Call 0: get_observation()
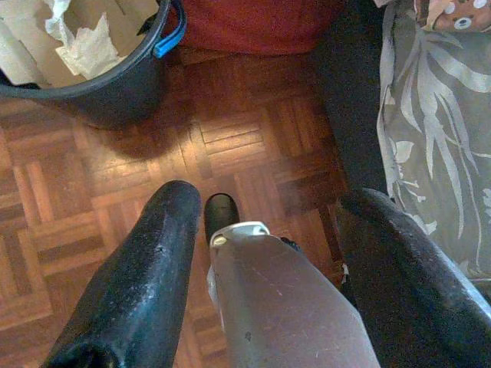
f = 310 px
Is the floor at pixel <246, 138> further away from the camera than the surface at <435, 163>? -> yes
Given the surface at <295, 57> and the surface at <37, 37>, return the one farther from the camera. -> the surface at <295, 57>
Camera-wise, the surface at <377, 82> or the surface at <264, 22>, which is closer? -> the surface at <377, 82>
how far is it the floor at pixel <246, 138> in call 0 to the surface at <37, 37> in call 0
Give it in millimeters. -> 397 mm
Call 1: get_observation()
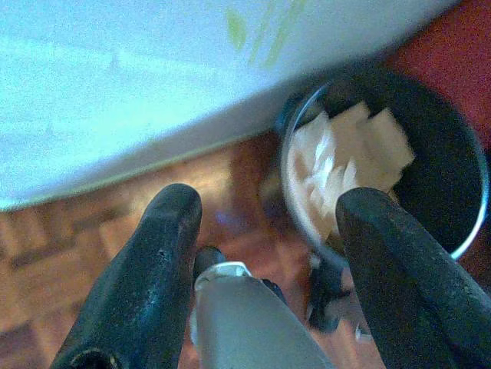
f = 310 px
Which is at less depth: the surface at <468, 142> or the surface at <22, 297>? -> the surface at <468, 142>
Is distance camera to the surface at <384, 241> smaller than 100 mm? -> yes
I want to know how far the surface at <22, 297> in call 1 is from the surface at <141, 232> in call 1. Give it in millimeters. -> 639 mm
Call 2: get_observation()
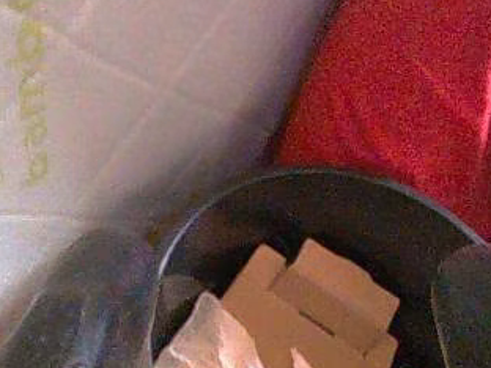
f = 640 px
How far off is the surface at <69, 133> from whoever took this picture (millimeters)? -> 359 mm
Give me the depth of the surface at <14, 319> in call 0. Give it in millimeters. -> 599 mm
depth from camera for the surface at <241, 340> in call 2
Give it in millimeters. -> 520 mm
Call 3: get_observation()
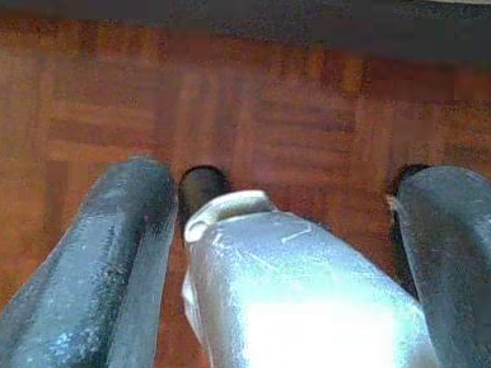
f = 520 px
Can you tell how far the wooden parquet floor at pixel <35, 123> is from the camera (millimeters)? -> 652 mm
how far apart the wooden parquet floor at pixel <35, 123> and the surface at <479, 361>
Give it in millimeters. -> 662 mm
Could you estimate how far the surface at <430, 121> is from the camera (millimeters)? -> 701 mm
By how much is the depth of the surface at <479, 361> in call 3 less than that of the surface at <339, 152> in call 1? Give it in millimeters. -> 427 mm
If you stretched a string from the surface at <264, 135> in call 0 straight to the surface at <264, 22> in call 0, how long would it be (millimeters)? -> 221 mm
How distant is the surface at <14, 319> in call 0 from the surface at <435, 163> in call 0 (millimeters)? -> 786 mm
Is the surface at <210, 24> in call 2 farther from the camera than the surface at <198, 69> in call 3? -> no
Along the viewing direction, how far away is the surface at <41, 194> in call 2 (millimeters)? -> 379 mm
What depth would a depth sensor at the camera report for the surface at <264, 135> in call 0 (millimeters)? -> 677 mm
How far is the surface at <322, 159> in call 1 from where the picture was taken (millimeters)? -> 493 mm
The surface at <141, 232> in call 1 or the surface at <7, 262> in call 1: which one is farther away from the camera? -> the surface at <7, 262> in call 1
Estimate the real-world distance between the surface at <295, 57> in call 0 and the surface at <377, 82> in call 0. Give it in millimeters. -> 284 mm
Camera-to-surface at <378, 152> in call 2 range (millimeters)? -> 506 mm
